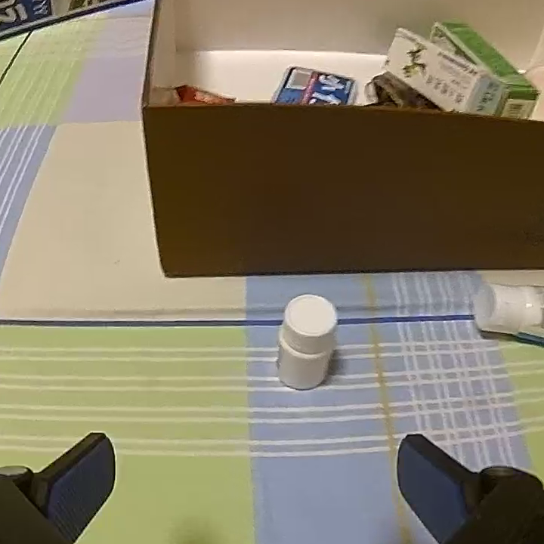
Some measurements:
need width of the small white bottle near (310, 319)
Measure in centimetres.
About 2.7 centimetres
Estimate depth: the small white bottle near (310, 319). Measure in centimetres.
About 25.9 centimetres
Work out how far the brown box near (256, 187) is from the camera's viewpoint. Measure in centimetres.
About 26.4 centimetres
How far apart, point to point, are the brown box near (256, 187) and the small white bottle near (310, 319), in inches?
About 2.7 inches
